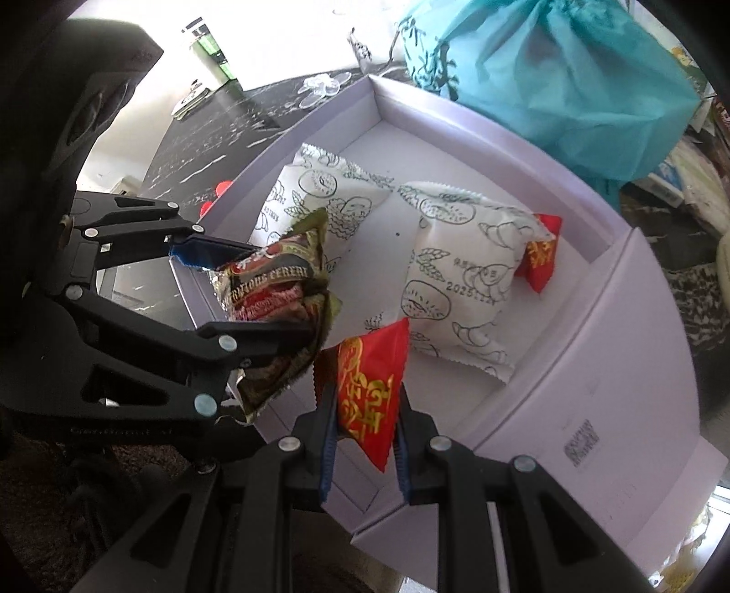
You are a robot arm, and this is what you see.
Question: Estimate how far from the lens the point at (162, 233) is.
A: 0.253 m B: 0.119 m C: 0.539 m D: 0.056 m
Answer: B

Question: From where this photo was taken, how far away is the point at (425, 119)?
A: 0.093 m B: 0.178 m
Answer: B

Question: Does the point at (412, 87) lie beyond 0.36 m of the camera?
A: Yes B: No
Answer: B

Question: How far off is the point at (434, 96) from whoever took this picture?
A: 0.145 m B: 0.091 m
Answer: A

